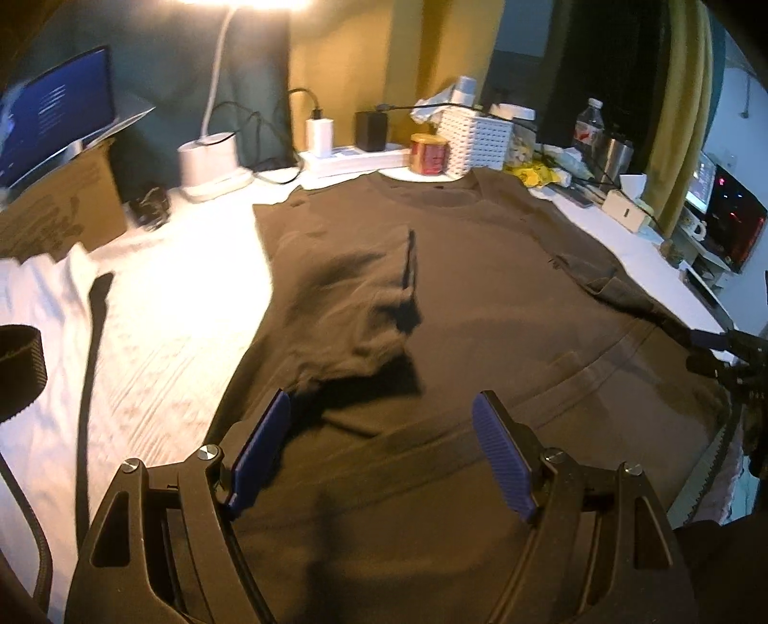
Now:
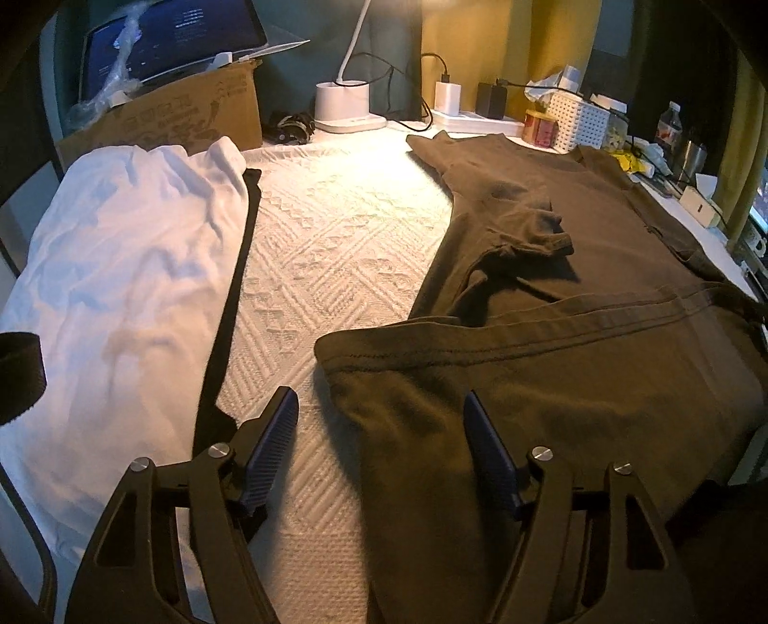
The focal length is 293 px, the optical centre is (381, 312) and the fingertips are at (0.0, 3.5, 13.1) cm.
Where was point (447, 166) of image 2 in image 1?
[275, 251]
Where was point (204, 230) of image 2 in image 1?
[58, 370]
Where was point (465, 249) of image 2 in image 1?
[254, 394]
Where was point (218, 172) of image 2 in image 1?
[69, 292]
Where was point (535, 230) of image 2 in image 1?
[360, 336]
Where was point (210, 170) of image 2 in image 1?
[64, 289]
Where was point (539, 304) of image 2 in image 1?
[348, 445]
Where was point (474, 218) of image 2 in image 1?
[278, 338]
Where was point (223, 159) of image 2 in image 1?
[72, 278]
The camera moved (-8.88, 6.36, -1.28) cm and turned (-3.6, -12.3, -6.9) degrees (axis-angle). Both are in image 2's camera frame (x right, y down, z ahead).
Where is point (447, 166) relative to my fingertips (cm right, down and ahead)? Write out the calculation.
Same point in image 1: (275, 251)
Lens distortion: too large to triangulate
Depth by eye ≈ 24.8 cm
Right of the camera ≈ 6.2 cm
Down from the camera ≈ -13.8 cm
From the fingertips = (right, down, depth) − fingertips = (6.2, -13.8, 24.8) − (0.0, 3.5, 13.1) = (6.2, -17.3, 11.7) cm
Would closing now pinch that exact spot? no
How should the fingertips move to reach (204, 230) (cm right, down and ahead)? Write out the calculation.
Same point in image 1: (58, 370)
Lens distortion: too large to triangulate
Depth by eye ≈ 16.2 cm
Right of the camera ≈ -11.8 cm
Down from the camera ≈ -5.5 cm
From the fingertips = (right, down, depth) − fingertips = (-11.8, -5.5, 16.2) − (0.0, 3.5, 13.1) = (-11.8, -9.0, 3.1) cm
Would closing now pinch that exact spot? no
